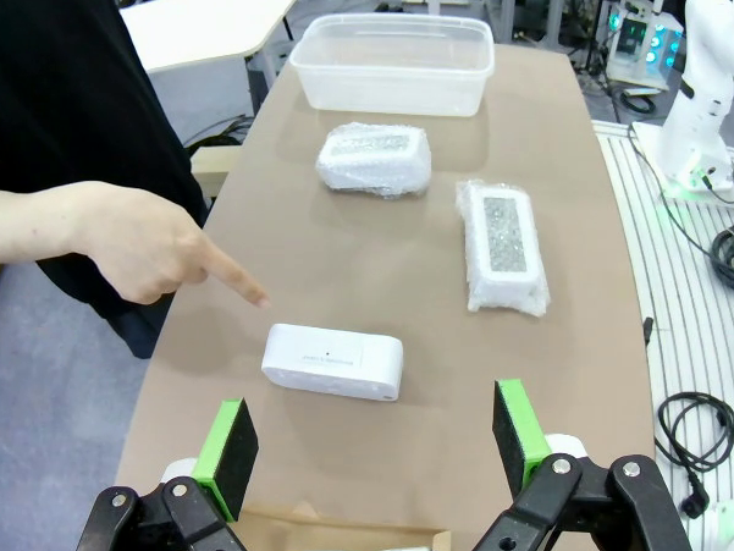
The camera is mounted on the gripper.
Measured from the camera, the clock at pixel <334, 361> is 40.9cm away.
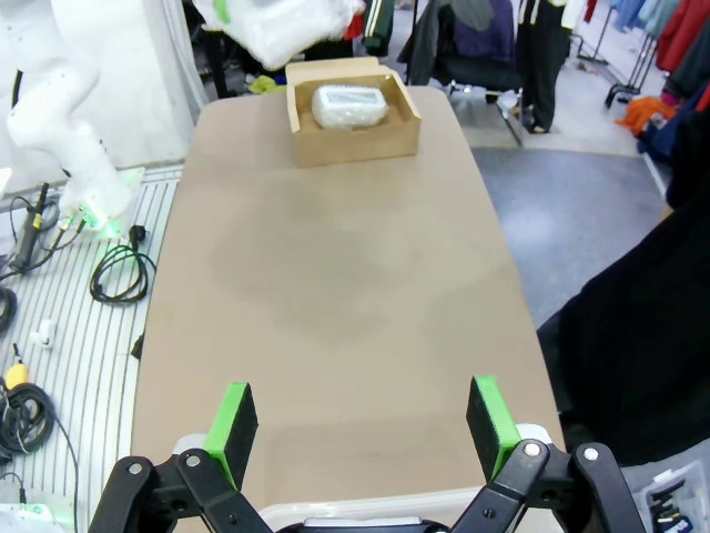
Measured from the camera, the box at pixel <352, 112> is 78.1cm away.
